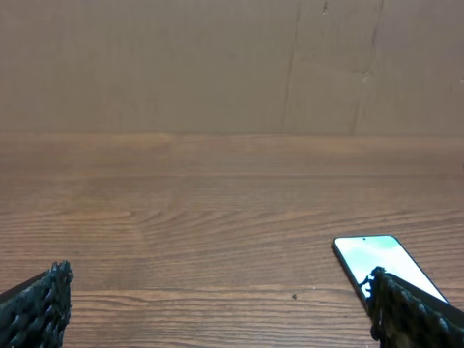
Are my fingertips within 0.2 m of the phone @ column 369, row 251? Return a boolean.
false
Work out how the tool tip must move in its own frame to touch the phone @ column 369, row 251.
0.158 m to the right / 0.151 m down / 0.196 m forward
